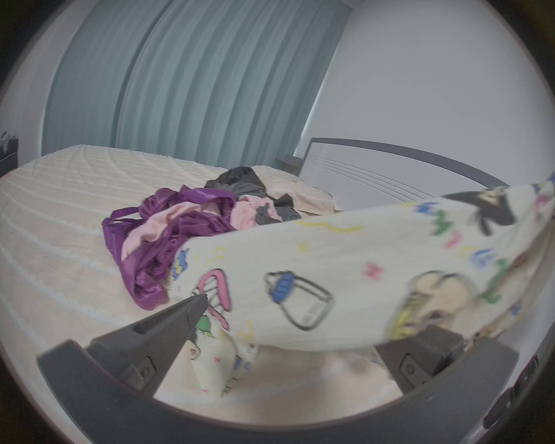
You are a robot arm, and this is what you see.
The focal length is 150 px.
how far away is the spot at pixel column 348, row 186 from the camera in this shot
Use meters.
~0.738 meters
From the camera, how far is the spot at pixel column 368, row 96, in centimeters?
~66.1 centimeters
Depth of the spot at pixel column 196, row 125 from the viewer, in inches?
~41.4 inches
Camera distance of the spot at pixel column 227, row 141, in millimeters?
~1208 millimeters
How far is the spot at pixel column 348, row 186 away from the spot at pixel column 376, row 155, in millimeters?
~216 millimeters
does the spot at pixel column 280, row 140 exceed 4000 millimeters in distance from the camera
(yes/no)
No
